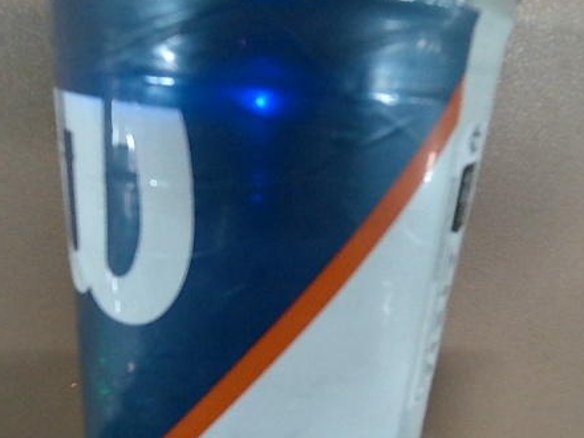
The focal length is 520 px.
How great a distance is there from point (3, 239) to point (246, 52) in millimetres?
111

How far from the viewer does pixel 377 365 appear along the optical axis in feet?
0.272

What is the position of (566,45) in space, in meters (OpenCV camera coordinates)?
(0.066, -0.041, 0.126)

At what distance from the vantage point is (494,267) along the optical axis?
5.67 inches

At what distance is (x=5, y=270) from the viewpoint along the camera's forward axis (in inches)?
5.78

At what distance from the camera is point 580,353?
5.97 inches

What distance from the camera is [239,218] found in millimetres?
72

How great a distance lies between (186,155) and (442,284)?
2.07 inches

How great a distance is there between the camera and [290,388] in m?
0.079

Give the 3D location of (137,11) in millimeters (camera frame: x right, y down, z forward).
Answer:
(-21, -27, 70)

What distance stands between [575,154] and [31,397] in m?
0.176

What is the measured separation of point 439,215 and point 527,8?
0.070 m

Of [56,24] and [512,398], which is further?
[512,398]

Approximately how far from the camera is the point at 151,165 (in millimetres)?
73

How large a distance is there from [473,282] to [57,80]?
0.116 m

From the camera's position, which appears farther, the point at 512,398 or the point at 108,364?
the point at 512,398

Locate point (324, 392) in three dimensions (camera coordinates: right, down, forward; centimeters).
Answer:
(0.5, 2.8, 8.1)

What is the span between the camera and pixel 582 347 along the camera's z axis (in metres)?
0.151

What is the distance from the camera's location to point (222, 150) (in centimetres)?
7.0

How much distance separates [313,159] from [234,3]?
0.073ft

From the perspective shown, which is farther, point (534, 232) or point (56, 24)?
point (534, 232)
